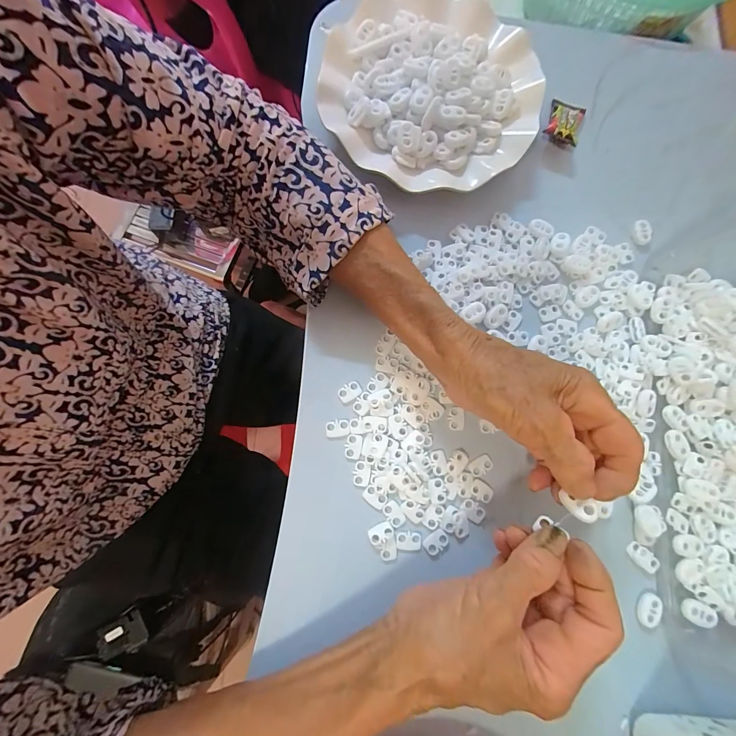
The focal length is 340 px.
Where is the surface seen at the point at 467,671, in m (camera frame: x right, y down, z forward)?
(0.047, 0.142, 0.157)

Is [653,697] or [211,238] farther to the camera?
[211,238]

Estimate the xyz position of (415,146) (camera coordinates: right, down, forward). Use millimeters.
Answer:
(38, -180, 272)

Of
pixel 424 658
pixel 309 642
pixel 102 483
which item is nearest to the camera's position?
pixel 424 658

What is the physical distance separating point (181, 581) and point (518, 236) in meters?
0.53

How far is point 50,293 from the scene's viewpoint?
0.642 feet

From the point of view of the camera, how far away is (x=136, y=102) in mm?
173

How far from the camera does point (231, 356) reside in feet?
1.37

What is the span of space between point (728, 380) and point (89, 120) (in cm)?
43.8

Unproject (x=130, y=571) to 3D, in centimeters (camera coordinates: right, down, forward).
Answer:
(-28.2, 24.2, 39.9)

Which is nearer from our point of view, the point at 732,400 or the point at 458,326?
the point at 458,326

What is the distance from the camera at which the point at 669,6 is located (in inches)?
12.81

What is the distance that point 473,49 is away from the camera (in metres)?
0.29

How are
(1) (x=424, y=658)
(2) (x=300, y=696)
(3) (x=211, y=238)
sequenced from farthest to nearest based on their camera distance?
(3) (x=211, y=238), (2) (x=300, y=696), (1) (x=424, y=658)

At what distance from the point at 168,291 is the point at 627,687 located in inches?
20.65

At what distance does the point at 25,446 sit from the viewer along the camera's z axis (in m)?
0.21

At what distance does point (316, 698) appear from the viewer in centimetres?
18.1

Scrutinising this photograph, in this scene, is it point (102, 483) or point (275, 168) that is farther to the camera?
point (102, 483)

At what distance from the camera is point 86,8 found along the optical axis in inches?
5.97

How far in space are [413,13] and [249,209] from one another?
0.762 ft

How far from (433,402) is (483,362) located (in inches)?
3.00

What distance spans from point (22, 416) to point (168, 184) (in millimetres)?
167

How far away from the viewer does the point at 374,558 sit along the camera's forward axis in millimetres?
243
